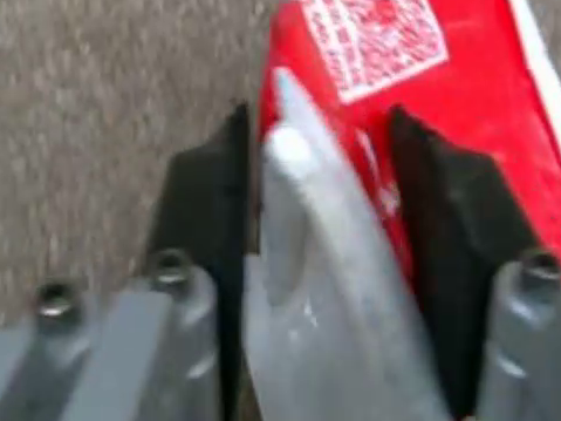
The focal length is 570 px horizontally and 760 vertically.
the red-and-white plastic wrapper at 458,60 depth estimate: 13.4 centimeters
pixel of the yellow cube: Not in the image
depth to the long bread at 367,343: Can't see any long bread
